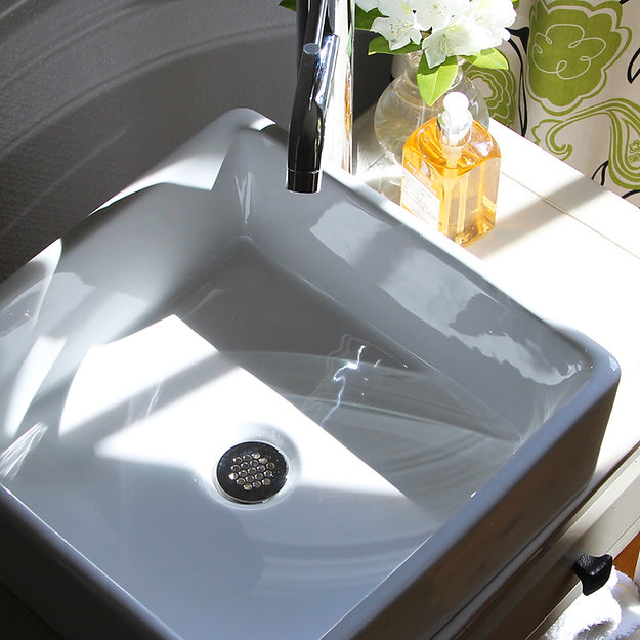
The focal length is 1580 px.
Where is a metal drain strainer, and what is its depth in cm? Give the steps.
Location: (252, 472)
Edges: (217, 478), (287, 466)
Span in the image = sqrt((287 - 217)^2 + (478 - 466)^2) = 71 px
True span: about 6.3 cm
Distance = focal length * true span / span in the image = 1580 * 6.3 / 71 = 140.2 cm
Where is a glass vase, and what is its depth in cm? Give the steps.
Location: (414, 108)
Edges: (374, 124), (472, 82)
Span in the image = sqrt((472 - 374)^2 + (124 - 82)^2) = 107 px
True span: about 10.7 cm
Distance = focal length * true span / span in the image = 1580 * 10.7 / 107 = 158.0 cm
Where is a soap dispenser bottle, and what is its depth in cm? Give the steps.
Location: (452, 172)
Edges: (445, 96), (460, 244)
Span in the image = sqrt((460 - 445)^2 + (244 - 96)^2) = 149 px
True span: about 14.1 cm
Distance = focal length * true span / span in the image = 1580 * 14.1 / 149 = 149.5 cm
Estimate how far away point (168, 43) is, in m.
1.507
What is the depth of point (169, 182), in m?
1.459
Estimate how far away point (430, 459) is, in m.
1.414
